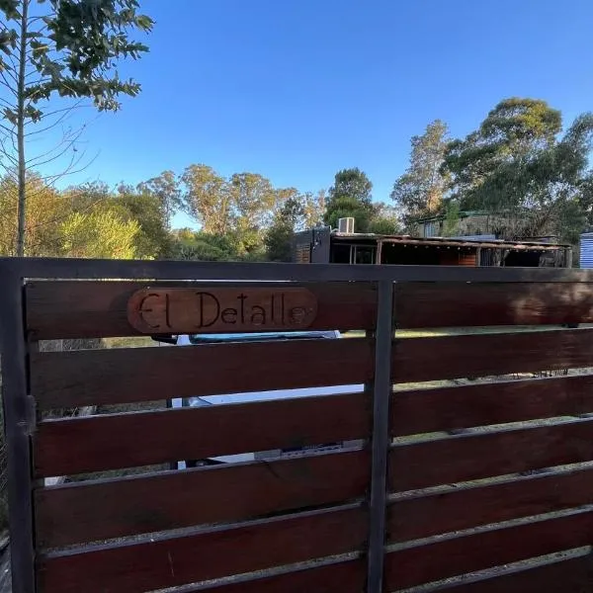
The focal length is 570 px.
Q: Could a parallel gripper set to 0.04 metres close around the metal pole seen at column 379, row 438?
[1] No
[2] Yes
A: 1
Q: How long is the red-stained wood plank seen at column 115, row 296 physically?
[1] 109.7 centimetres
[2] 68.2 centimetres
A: 1
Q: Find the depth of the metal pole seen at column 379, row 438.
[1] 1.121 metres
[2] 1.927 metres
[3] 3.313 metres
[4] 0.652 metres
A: 2
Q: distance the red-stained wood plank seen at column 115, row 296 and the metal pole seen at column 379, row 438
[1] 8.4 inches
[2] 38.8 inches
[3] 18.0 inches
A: 2
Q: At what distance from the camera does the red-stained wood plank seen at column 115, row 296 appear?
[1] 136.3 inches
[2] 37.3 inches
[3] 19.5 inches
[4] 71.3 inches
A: 4
